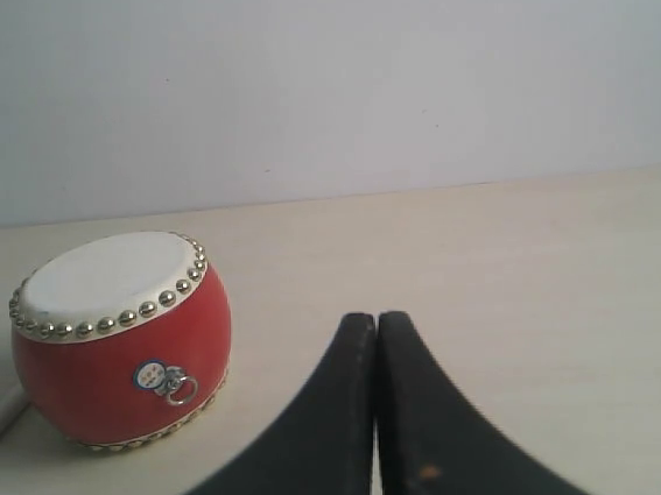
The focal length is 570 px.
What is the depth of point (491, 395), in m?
0.391
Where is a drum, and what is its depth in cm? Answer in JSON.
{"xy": [118, 340], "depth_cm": 33.8}
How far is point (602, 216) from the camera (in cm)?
61.0
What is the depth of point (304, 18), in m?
0.617
